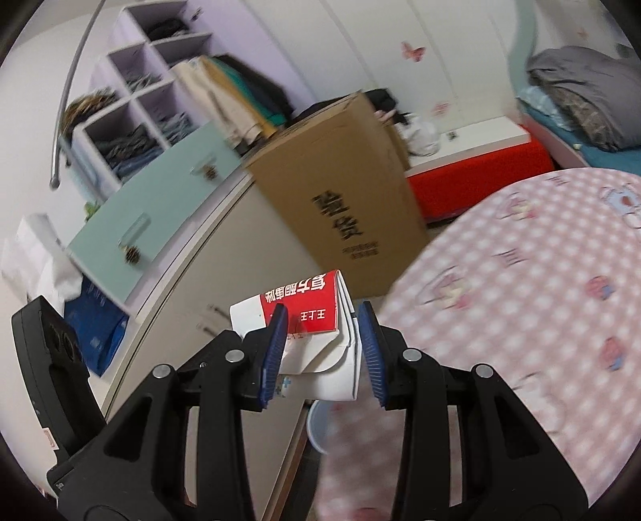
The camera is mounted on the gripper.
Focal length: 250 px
direct distance the carton seen at (x=303, y=311)–pixel (x=503, y=193): 0.302 m
the carton seen at (x=303, y=311) depth (from camera): 0.135 m
depth reading for pixel (x=487, y=295): 0.193 m
distance from camera to pixel (x=314, y=121): 0.726 m
